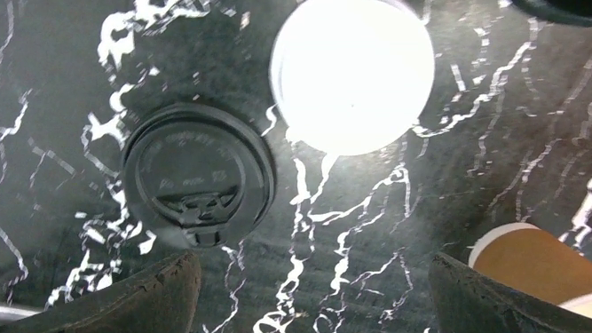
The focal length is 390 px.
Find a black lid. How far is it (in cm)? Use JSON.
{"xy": [199, 162], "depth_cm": 21.6}
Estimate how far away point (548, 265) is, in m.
0.23
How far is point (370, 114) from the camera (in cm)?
21.4
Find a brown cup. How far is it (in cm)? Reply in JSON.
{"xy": [520, 256], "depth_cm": 24.6}
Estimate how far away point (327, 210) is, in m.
0.26
